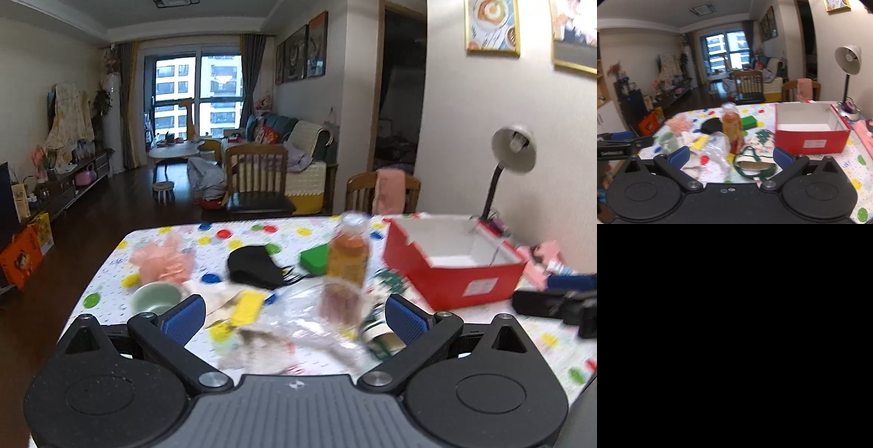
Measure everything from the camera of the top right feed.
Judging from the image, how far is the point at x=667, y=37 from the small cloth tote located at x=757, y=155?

Around 4703 mm.

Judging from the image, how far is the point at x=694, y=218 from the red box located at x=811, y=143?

Around 417 mm.

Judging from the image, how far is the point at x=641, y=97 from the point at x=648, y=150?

Around 2135 mm.

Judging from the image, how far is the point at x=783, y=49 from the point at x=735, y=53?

Around 3010 mm.

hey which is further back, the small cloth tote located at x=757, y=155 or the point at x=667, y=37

It would be the point at x=667, y=37.

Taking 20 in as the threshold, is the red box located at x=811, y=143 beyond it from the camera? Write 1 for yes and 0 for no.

0

